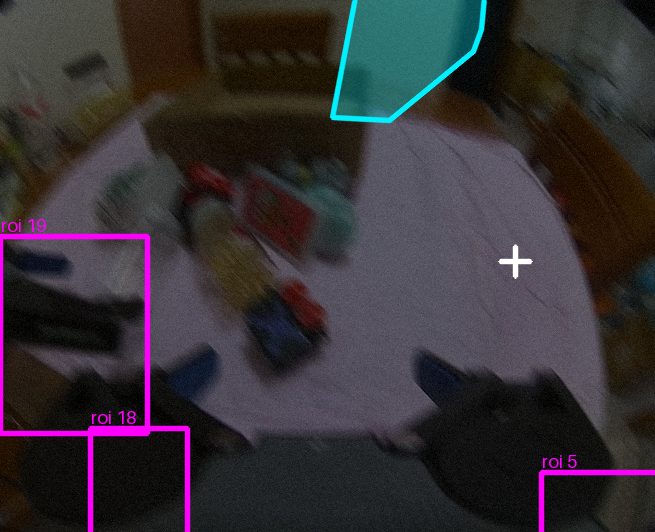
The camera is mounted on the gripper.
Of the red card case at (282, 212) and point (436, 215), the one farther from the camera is point (436, 215).
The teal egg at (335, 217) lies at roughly 0.235 m from the camera.
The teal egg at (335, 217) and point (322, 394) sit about 0.133 m from each other.
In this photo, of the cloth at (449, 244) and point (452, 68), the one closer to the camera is the cloth at (449, 244).
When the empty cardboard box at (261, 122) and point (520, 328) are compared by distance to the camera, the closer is point (520, 328).
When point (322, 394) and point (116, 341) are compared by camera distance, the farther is point (322, 394).
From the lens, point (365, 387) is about 0.198 m away.
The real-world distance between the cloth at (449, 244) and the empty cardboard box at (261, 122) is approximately 0.219 m.
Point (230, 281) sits 0.213 m from the camera.
